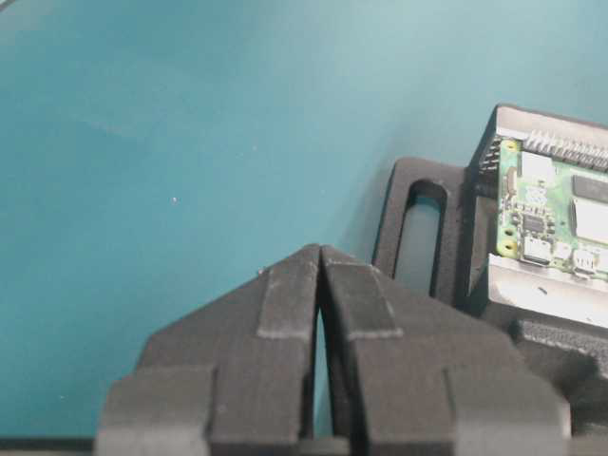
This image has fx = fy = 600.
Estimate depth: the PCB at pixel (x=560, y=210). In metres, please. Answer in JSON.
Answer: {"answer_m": 0.214}
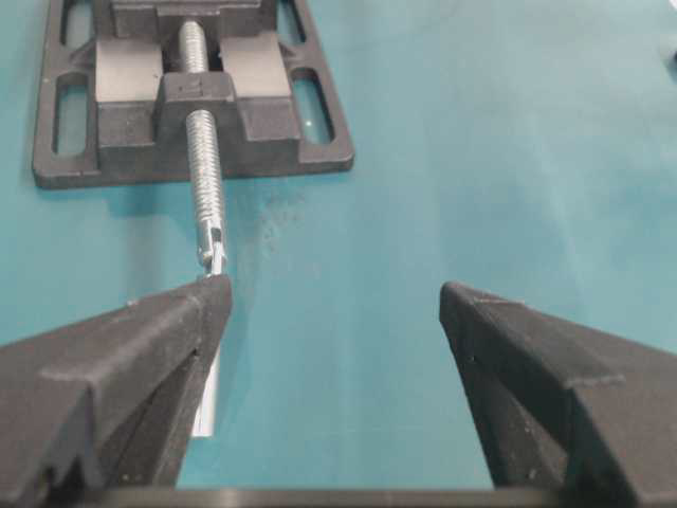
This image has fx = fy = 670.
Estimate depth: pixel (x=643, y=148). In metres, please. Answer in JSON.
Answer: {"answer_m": 0.427}
